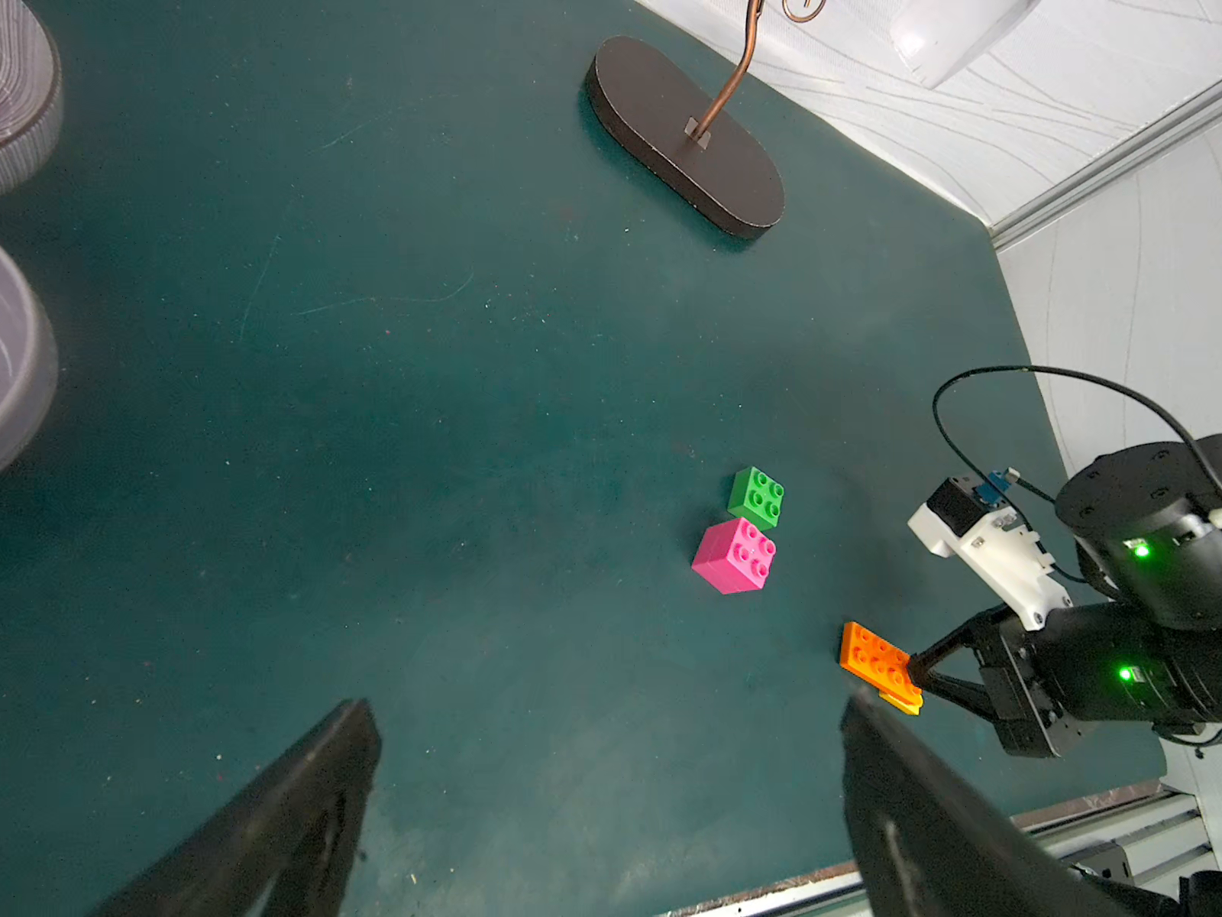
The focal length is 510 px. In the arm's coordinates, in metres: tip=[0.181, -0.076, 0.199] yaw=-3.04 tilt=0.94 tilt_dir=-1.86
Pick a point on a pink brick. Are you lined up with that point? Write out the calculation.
Pink brick: at (737, 555)
Going straight down, the gripper lands at: (432, 688)
Gap right in the image: about 0.166 m
Gap up in the image: about 0.068 m
Image right, in the arm's axes = (cos(yaw), sin(yaw)) = (cos(-3.04), sin(-3.04)) = (-0.995, -0.101)
Image up, in the arm's axes = (-sin(yaw), cos(yaw)) = (0.101, -0.995)
Move = gap right * image right + gap up * image up = 0.166 * (-0.995, -0.101) + 0.068 * (0.101, -0.995) = (-0.158, -0.084) m
Goal = tip + move = (0.181, -0.076) + (-0.158, -0.084) = (0.023, -0.160) m
Length of the move = sqrt((-0.158)^2 + (-0.084)^2) = 0.179 m
Lined up (within 0.02 m)? 0.179 >= 0.02, so no
